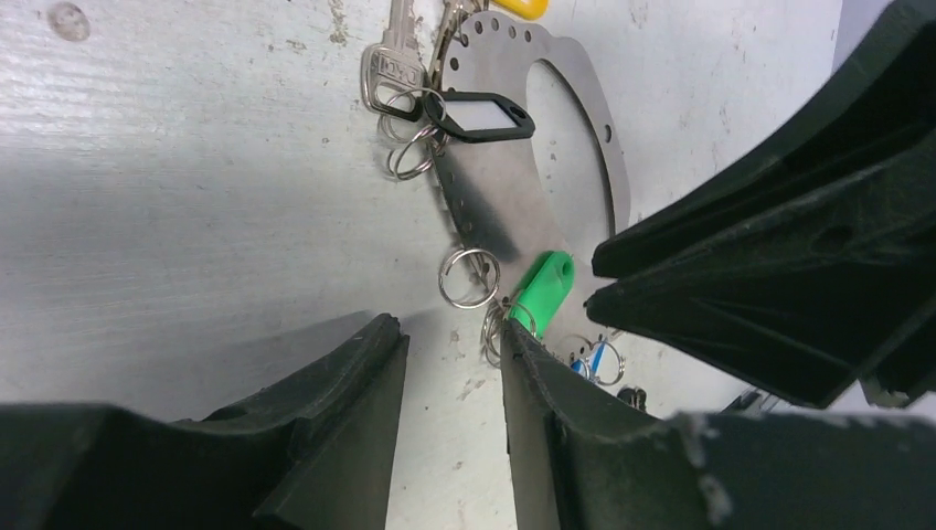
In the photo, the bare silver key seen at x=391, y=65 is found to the left of the gripper.
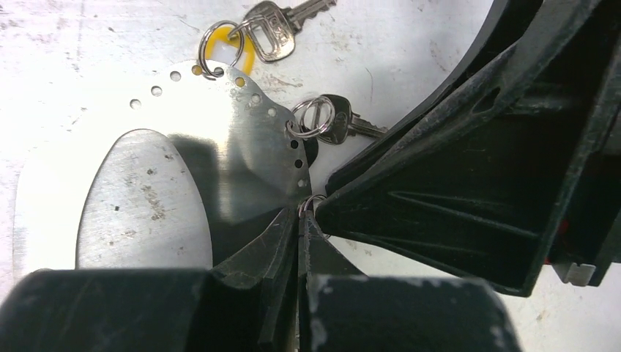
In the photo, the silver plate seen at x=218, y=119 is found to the left of the gripper.
